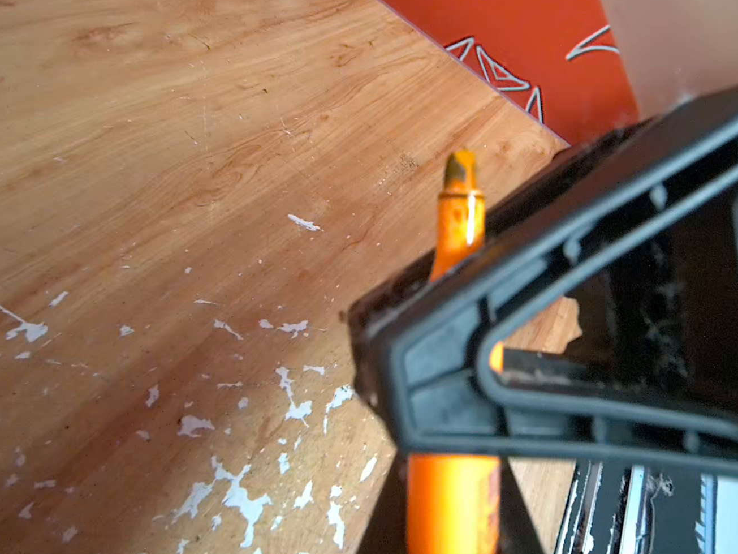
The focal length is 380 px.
* **the spot at pixel x=165, y=465 camera depth:** 25 centimetres.
* **farther of the spot at pixel x=87, y=227 and the spot at pixel x=43, y=522:** The spot at pixel x=87, y=227.
* **nearer item, the spot at pixel x=160, y=6 vs the spot at pixel x=651, y=524:** The spot at pixel x=651, y=524.
* **closer to viewer the spot at pixel x=184, y=262 vs the spot at pixel x=13, y=451:** The spot at pixel x=13, y=451.
* **line length the spot at pixel x=13, y=451 to the spot at pixel x=87, y=227:** 13 centimetres.
* **Euclidean distance the spot at pixel x=651, y=524 to the spot at pixel x=160, y=6:** 65 centimetres.
* **Euclidean the spot at pixel x=165, y=465–the spot at pixel x=43, y=522:** 5 centimetres.
